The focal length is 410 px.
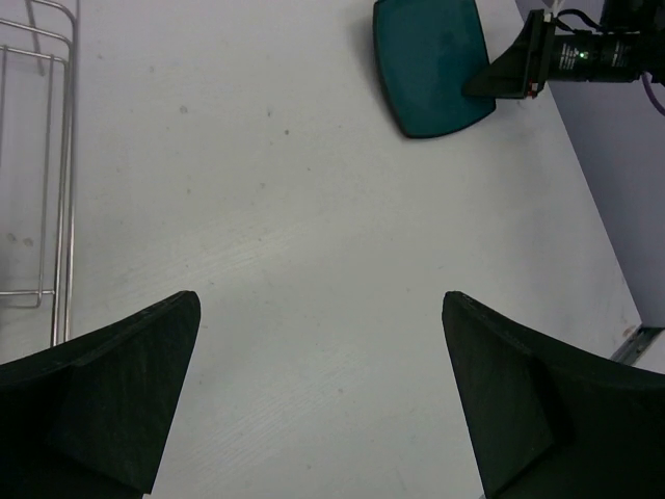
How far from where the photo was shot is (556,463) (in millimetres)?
75

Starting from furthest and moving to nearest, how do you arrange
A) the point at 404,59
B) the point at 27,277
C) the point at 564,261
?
the point at 564,261
the point at 404,59
the point at 27,277

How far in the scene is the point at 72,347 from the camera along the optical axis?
0.304 ft

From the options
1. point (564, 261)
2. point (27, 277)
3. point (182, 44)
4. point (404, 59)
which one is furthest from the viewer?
point (564, 261)

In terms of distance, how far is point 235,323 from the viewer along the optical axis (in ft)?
1.26

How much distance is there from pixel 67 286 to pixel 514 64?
22.13 inches

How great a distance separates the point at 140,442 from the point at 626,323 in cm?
82.1

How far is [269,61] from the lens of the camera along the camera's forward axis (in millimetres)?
446

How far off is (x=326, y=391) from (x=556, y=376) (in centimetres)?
36.5

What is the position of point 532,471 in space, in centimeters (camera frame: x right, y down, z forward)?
(4.1, 4.5, 8.4)

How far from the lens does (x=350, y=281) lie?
1.477ft

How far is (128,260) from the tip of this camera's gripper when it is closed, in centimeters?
26.3

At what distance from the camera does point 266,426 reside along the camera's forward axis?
1.250ft

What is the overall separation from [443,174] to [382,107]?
4.70 inches

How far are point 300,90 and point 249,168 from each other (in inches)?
4.64

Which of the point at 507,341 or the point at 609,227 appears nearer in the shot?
the point at 507,341

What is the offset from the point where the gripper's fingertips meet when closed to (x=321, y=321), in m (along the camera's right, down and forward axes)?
(-0.009, 0.053, 0.276)

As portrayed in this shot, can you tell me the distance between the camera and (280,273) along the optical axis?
41.2 cm

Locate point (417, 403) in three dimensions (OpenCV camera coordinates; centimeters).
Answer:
(9.4, 17.1, 46.6)

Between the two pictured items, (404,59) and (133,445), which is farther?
(404,59)

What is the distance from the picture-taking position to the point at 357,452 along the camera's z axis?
1.382 ft

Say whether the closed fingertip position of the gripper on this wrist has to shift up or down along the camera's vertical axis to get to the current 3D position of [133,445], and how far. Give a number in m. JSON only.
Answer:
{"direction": "down", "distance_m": 0.032}

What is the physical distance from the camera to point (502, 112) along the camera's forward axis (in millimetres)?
627

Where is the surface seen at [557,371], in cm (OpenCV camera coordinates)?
(4.1, 2.2, 7.4)

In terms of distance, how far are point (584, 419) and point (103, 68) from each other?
43.5cm

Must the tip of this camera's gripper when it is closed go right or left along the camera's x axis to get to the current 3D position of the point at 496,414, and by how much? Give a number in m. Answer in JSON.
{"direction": "right", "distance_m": 0.047}
